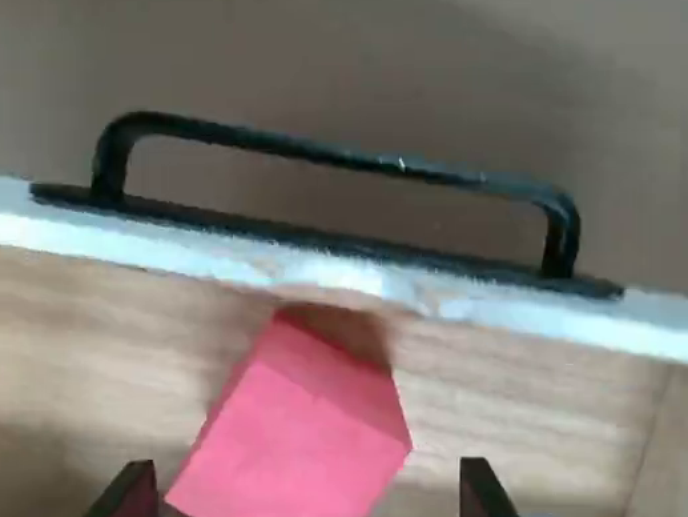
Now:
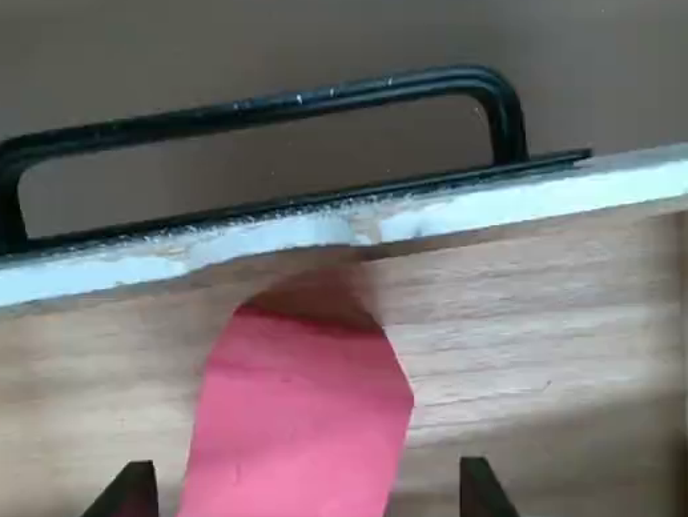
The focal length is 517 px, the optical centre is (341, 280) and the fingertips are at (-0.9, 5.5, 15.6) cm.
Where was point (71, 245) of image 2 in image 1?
[167, 222]
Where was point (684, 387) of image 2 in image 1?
[627, 505]
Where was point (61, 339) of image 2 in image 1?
[109, 285]
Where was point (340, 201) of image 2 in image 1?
[407, 263]
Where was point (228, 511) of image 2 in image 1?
[221, 488]
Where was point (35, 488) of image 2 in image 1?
[35, 404]
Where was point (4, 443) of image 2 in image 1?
[22, 356]
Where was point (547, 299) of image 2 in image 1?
[537, 392]
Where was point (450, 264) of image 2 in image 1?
[468, 335]
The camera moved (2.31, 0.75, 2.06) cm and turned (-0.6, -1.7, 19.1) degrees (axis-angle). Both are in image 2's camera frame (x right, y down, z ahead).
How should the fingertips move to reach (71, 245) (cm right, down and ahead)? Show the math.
Match in image 1: (167, 222)
Lens distortion: small
With the camera's turn undone = (167, 222) rotated by (0.6, 1.7, -19.1) degrees = (173, 274)
Shift in x = 173 - 71 = 102 px
Pixels from centre = 173 - 341 = -168 px
Depth = (focal length · move right - pixels from centre · move ahead) / shift = (517 · 2.31 - (-168) · 2.06) / 102 = (1194.27 - (-346.08)) / 102 = 1540.35 / 102 = 15.1 cm
Right of the camera = (x - centre x) · depth / focal length = (71 - 341) · 15.1 / 517 = -7.9 cm
Down from the camera = (y - centre y) · depth / focal length = (245 - 280) · 15.1 / 517 = -1.0 cm
From the fingertips = (right, down, depth) - fingertips = (-7.9, -1.0, 15.1) - (-0.9, 5.5, 15.6) = (-7.0, -6.5, -0.5) cm
Would the fingertips close on that exact spot? no
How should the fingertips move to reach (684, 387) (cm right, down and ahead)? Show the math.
Match in image 1: (627, 505)
Lens distortion: small
With the camera's turn undone = (627, 505) rotated by (0.6, 1.7, -19.1) degrees = (704, 393)
Shift in x = 704 - 684 = 20 px
Pixels from centre = 704 - 341 = 363 px
Depth = (focal length · move right - pixels from centre · move ahead) / shift = (517 · 2.31 - 363 · 2.06) / 20 = (1194.27 - 747.78) / 20 = 446.49 / 20 = 22.3 cm
Right of the camera ≈ 15.0 cm
Down from the camera ≈ 4.6 cm
From the fingertips = (right, down, depth) - fingertips = (15.0, 4.6, 22.3) - (-0.9, 5.5, 15.6) = (15.9, -0.9, 6.7) cm
Would the fingertips close on that exact spot? no
